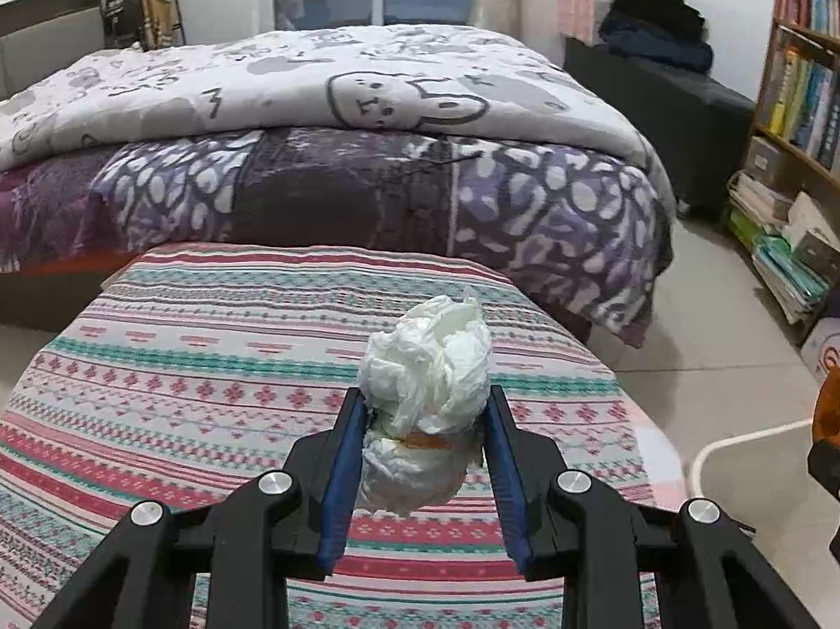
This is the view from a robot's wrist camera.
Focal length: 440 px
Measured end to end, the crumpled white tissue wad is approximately 5.6 cm.
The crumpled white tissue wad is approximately 3.1 cm in width.
